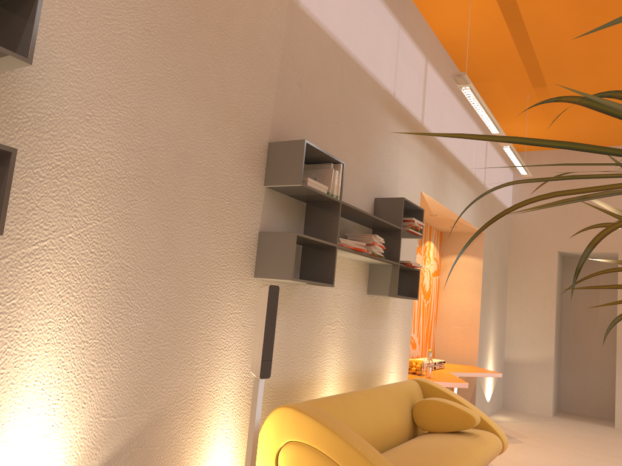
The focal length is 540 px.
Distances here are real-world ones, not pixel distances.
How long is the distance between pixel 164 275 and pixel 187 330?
12.5 inches

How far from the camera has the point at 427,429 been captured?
3961mm

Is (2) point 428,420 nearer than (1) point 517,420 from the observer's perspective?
Yes

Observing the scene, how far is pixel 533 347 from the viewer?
8650 mm

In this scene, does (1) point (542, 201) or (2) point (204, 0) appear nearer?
(2) point (204, 0)

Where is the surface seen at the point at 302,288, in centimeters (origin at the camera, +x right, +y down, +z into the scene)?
(-5, 36, 348)

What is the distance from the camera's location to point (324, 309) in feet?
12.2

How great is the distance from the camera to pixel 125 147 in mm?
2259

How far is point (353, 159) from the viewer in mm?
4063

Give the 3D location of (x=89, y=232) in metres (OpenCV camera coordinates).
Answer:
(-0.87, 0.00, 2.12)

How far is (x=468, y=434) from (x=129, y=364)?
2.62 metres

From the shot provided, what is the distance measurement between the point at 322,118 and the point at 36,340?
2337 mm

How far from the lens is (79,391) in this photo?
2.09m

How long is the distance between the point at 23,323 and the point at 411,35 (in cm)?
431

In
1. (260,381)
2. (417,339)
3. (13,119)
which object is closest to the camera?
(13,119)

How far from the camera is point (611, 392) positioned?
873 centimetres

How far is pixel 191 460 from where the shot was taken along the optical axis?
2.62 m

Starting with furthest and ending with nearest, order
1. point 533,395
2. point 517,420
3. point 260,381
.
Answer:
point 533,395, point 517,420, point 260,381

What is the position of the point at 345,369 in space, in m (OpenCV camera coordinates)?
(0.25, 1.02, 4.00)

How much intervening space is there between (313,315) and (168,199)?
4.86ft

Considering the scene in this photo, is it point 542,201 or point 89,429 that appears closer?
point 89,429

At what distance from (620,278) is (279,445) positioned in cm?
728

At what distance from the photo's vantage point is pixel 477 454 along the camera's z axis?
345 cm
